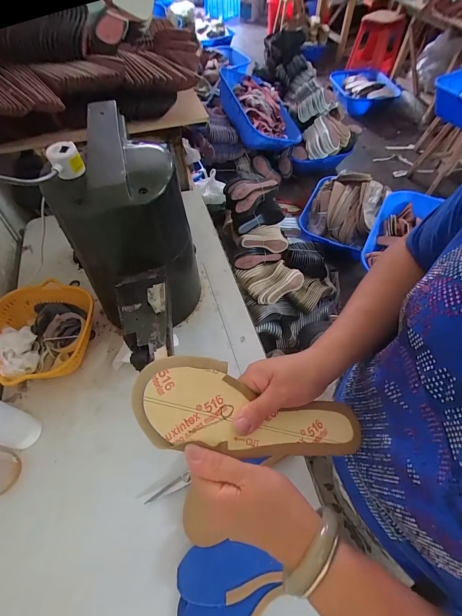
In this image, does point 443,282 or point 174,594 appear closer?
point 443,282

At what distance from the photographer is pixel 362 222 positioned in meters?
1.632

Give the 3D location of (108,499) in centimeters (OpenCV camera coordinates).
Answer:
(-20.3, 31.7, 48.1)

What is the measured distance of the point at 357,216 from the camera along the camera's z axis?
64.40 inches

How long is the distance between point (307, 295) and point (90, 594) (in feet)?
4.098

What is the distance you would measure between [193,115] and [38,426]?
0.845 metres

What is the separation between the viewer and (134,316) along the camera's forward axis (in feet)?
1.489

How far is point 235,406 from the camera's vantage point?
28.6cm

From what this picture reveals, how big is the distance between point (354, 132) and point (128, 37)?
6.204ft

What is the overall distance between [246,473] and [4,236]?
2.915 feet

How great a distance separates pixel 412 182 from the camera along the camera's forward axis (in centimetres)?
229.4

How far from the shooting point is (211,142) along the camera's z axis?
2.013 m

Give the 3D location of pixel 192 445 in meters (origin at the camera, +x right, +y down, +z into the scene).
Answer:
(-0.035, 0.123, 0.260)

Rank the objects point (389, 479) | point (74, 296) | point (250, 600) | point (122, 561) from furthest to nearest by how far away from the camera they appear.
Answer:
point (74, 296), point (122, 561), point (250, 600), point (389, 479)

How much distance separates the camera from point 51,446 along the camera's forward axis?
0.523m

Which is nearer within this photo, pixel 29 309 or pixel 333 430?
pixel 333 430

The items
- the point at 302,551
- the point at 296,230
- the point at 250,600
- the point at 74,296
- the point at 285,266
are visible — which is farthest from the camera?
the point at 296,230

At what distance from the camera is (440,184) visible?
2058 mm

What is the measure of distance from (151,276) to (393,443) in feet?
1.340

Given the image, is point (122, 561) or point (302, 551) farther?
point (122, 561)

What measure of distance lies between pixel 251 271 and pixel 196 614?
1214 millimetres

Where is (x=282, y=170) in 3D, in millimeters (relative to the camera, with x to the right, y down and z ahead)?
(414, -1106, 2336)

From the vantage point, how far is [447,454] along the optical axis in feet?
0.628
